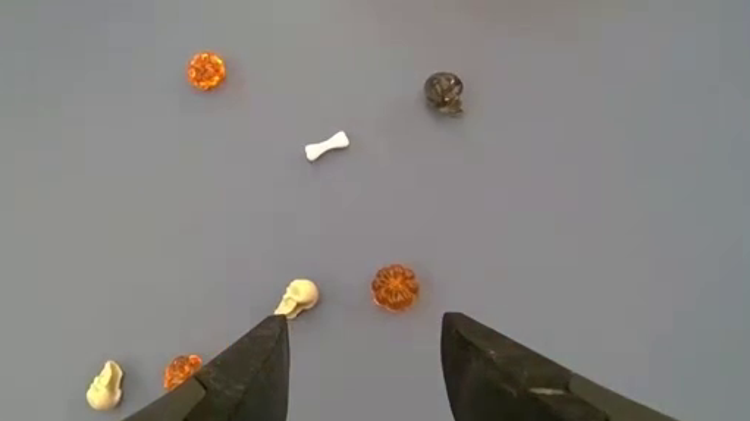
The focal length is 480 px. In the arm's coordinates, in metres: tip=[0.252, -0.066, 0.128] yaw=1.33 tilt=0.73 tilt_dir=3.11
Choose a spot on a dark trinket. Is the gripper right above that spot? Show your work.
Dark trinket: at (443, 91)
Where the gripper would land: (389, 388)
Gap right in the picture ≈ 0.038 m
Gap up in the picture ≈ 0.153 m
Picture right, in the arm's axes = (cos(yaw), sin(yaw)) = (cos(1.33), sin(1.33)) = (0.238, 0.971)
Picture up, in the arm's axes = (-sin(yaw), cos(yaw)) = (-0.971, 0.238)
Move = gap right × picture right + gap up × picture up = 0.038 × (0.238, 0.971) + 0.153 × (-0.971, 0.238) = (-0.140, 0.073) m
Target = tip + move = (0.252, -0.066) + (-0.140, 0.073) = (0.112, 0.007) m
Length of the move = √((-0.140)² + 0.073²) = 0.158 m
Lined up (within 0.02 m)? 0.158 ≥ 0.02, so no
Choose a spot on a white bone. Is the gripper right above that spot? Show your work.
White bone: at (326, 145)
Where the gripper would land: (389, 388)
Gap right in the picture ≈ -0.028 m
Gap up in the picture ≈ 0.131 m
Picture right, in the arm's axes = (cos(yaw), sin(yaw)) = (cos(1.33), sin(1.33)) = (0.238, 0.971)
Picture up, in the arm's axes = (-sin(yaw), cos(yaw)) = (-0.971, 0.238)
Move = gap right × picture right + gap up × picture up = -0.028 × (0.238, 0.971) + 0.131 × (-0.971, 0.238) = (-0.134, 0.004) m
Target = tip + move = (0.252, -0.066) + (-0.134, 0.004) = (0.118, -0.062) m
Length of the move = √((-0.134)² + 0.004²) = 0.134 m
Lined up (within 0.02 m)? 0.134 ≥ 0.02, so no
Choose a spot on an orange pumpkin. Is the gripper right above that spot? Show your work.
Orange pumpkin: at (395, 286)
Where the gripper would land: (389, 388)
Gap right in the picture ≈ 0.006 m
Gap up in the picture ≈ 0.048 m
Picture right, in the arm's axes = (cos(yaw), sin(yaw)) = (cos(1.33), sin(1.33)) = (0.238, 0.971)
Picture up, in the arm's axes = (-sin(yaw), cos(yaw)) = (-0.971, 0.238)
Move = gap right × picture right + gap up × picture up = 0.006 × (0.238, 0.971) + 0.048 × (-0.971, 0.238) = (-0.045, 0.017) m
Target = tip + move = (0.252, -0.066) + (-0.045, 0.017) = (0.207, -0.049) m
Length of the move = √((-0.045)² + 0.017²) = 0.048 m
Lined up (within 0.02 m)? 0.048 ≥ 0.02, so no
